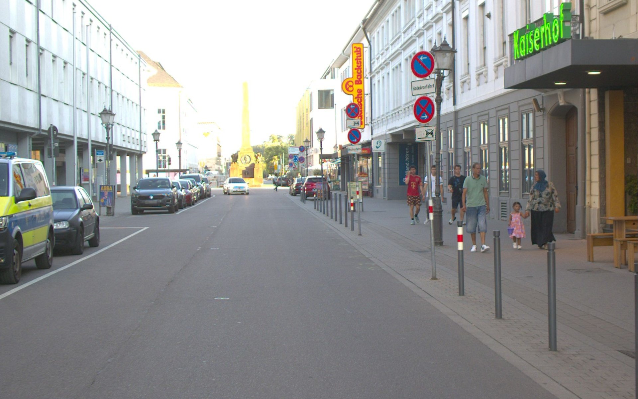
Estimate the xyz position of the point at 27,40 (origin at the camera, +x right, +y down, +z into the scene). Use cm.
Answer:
(-1183, -630, 4649)

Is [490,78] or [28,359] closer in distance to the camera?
[28,359]

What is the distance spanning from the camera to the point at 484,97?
39.0 metres

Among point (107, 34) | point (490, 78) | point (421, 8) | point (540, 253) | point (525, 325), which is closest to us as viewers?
point (525, 325)

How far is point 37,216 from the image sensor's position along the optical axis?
17915mm

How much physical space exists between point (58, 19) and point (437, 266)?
37.9m

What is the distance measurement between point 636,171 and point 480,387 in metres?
17.3

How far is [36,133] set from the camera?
165 ft

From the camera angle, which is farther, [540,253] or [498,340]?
[540,253]

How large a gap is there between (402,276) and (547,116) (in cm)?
1414

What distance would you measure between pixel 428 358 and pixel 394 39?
194 ft

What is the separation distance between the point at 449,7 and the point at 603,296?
33.2 metres

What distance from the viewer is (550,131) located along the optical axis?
3014 centimetres

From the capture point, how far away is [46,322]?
40.6 ft

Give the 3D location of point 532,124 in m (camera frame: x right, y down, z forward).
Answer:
(6.10, -1.99, 32.24)

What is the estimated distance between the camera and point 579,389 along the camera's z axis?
8.42 meters

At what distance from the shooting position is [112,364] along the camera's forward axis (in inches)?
367

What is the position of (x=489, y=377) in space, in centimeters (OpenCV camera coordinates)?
(133, 139, 879)

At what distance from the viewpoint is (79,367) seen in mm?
9189

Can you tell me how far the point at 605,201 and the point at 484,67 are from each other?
47.6ft

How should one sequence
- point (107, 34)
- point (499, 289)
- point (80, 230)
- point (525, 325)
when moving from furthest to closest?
point (107, 34) → point (80, 230) → point (499, 289) → point (525, 325)

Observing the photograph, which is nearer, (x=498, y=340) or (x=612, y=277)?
(x=498, y=340)

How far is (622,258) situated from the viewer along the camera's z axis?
64.9ft
